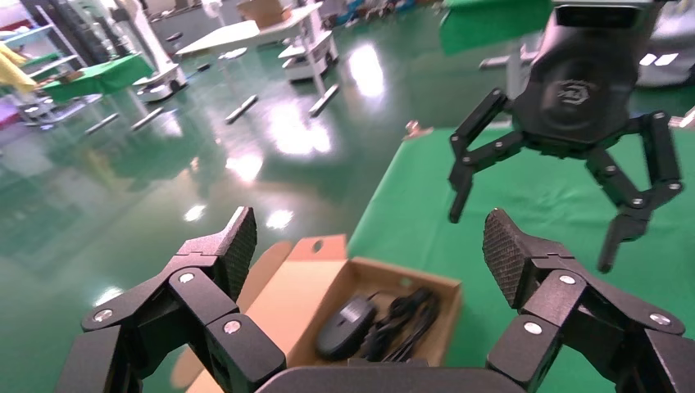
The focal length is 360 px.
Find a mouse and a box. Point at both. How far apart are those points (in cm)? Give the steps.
Mouse: pixel (344, 325), depth ≈ 50.1 cm
Box: pixel (409, 277), depth ≈ 51.4 cm
Offset across the image ≈ 11.4 cm
Depth offset = 51.4 - 50.1 = 1.3 cm
Total distance = sqrt(offset across the image^2 + depth offset^2) = sqrt(11.4^2 + 1.3^2) = 11.5 cm
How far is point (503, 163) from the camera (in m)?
0.705
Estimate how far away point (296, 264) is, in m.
0.640
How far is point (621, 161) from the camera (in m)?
0.624
